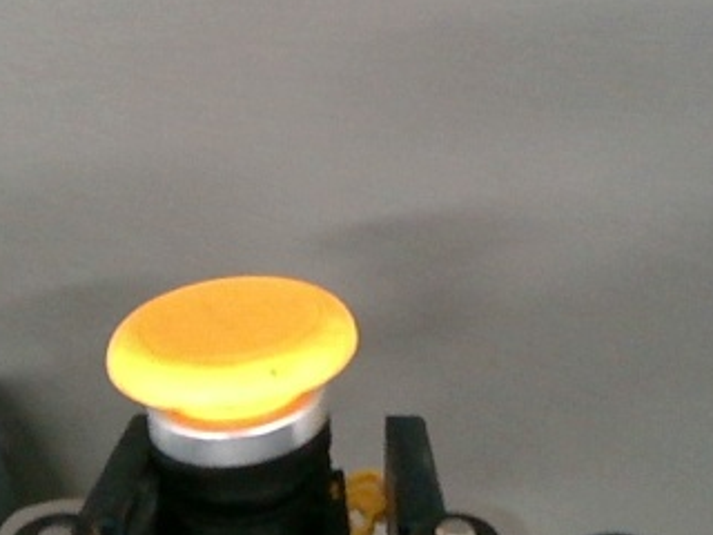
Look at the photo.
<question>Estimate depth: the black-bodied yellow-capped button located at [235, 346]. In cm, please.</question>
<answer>Its depth is about 13.2 centimeters.</answer>
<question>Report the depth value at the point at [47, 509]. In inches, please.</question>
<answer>It's roughly 9.1 inches from the lens.</answer>
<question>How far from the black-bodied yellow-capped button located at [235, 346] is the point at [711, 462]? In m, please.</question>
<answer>That's roughly 0.178 meters.</answer>
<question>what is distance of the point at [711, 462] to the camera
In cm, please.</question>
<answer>Estimated at 25.7 centimeters.</answer>
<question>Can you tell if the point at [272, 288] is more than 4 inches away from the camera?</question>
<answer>Yes.</answer>
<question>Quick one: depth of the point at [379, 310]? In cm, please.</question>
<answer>Estimated at 22.9 centimeters.</answer>
